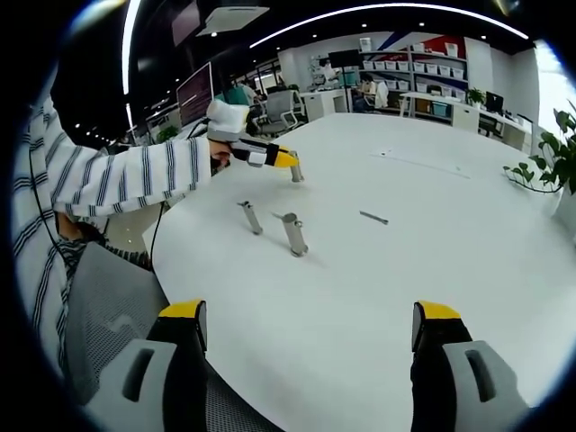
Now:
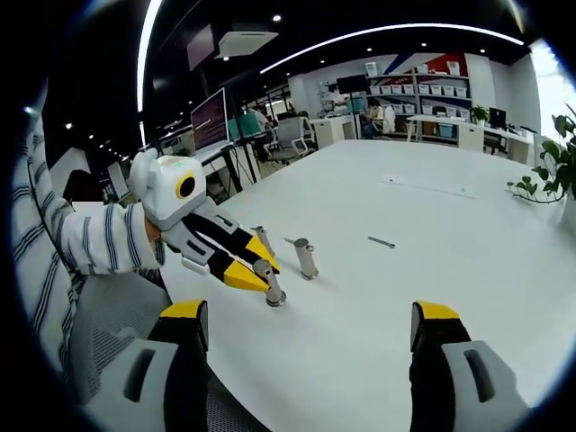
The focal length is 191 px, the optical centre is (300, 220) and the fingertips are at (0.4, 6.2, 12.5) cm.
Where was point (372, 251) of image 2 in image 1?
[363, 227]
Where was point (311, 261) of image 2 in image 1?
[301, 237]
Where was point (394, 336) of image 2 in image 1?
[389, 316]
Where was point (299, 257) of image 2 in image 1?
[287, 233]
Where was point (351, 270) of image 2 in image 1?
[342, 246]
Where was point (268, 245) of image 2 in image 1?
[255, 220]
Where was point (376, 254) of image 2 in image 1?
[367, 229]
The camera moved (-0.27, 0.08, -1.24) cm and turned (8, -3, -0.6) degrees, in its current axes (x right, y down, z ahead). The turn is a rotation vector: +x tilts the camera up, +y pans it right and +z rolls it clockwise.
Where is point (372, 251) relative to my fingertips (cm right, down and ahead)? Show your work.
Same point in image 1: (363, 227)
Lens distortion: small
Without the rotation = (363, 227) rotated by (-8, 3, 0.6) degrees = (375, 255)
Disparity in y = 255 − 251 = 4 px, too small to triangulate
Depth by eye ≈ 29.1 cm
Right of the camera ≈ 11.7 cm
Down from the camera ≈ 5.1 cm
From the fingertips = (right, down, depth) − fingertips = (11.7, 5.1, 29.1) − (0.4, 6.2, 12.5) = (11.3, -1.1, 16.6) cm
Between the fingers? no
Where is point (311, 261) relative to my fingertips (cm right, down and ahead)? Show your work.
Same point in image 1: (301, 237)
Lens distortion: small
Without the rotation = (301, 237) rotated by (-8, 3, 0.6) degrees = (311, 265)
Disparity in y = 265 − 261 = 4 px, too small to triangulate
Depth by eye ≈ 26.2 cm
Right of the camera = (x − centre x) × depth ÷ focal length = (311 − 300) × 26.2 ÷ 191 = 1.5 cm
Down from the camera = (y − centre y) × depth ÷ focal length = (261 − 220) × 26.2 ÷ 191 = 5.6 cm
From the fingertips = (right, down, depth) − fingertips = (1.5, 5.6, 26.2) − (0.4, 6.2, 12.5) = (1.1, -0.6, 13.7) cm
Between the fingers? no
